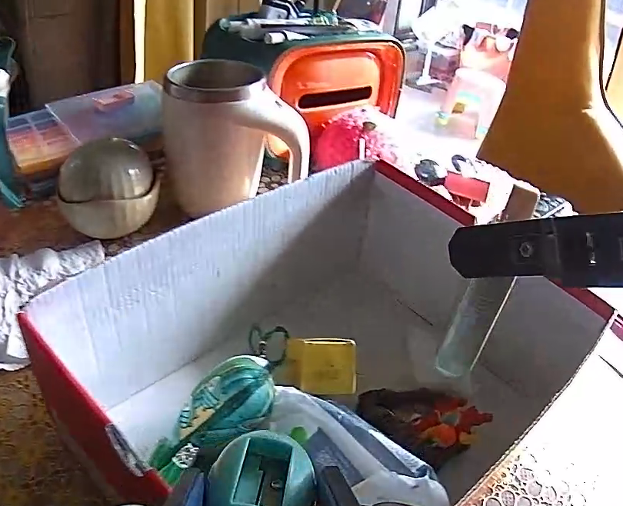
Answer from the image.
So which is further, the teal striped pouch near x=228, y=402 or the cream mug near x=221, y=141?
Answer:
The cream mug
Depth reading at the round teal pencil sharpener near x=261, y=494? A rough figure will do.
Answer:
Around 129 mm
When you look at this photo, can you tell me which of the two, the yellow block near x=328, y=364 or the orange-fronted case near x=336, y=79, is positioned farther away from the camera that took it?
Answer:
The orange-fronted case
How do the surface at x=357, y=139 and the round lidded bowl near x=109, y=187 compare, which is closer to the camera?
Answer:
The round lidded bowl near x=109, y=187
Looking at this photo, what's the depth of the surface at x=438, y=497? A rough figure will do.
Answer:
Around 258 mm
